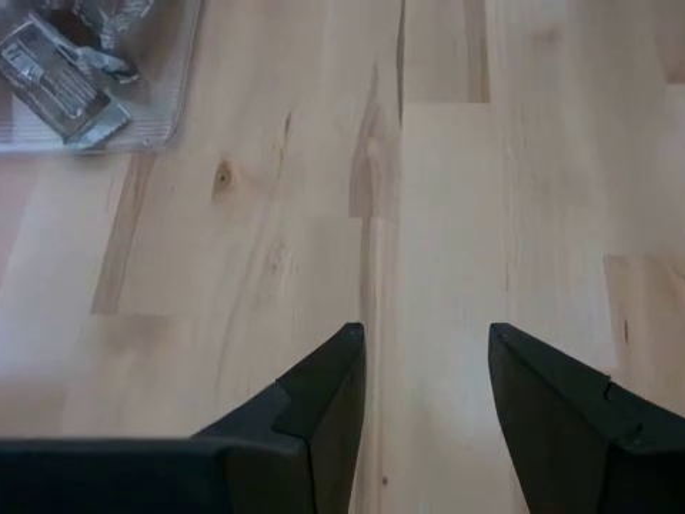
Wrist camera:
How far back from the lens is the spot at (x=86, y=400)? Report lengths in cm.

19.2 cm

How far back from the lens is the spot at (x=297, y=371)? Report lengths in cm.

7.9 cm

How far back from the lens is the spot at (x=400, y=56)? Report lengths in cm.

23.7 cm

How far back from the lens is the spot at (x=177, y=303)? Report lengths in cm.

20.2 cm

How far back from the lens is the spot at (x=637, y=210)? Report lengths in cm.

19.1 cm

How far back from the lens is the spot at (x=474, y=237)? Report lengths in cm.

19.6 cm

